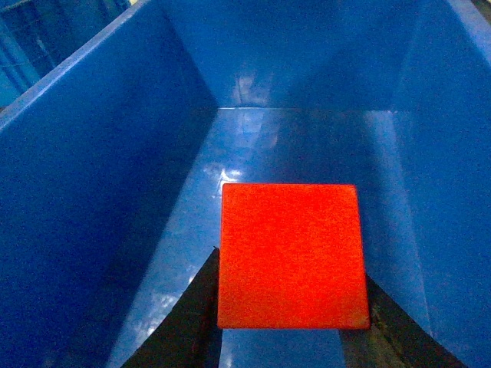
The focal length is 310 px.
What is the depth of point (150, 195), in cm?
38.3
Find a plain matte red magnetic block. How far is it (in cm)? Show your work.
Position in the image: (292, 268)
Edge pixels: (220, 256), (362, 256)
Size in pixels = 362 − 220 = 142 px
Actual size ≈ 3.5 cm
Distance = focal length × actual size / size in pixels = 310 × 3.5 / 142 = 7.6 cm
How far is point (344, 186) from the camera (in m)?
0.08
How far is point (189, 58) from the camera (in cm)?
44.2
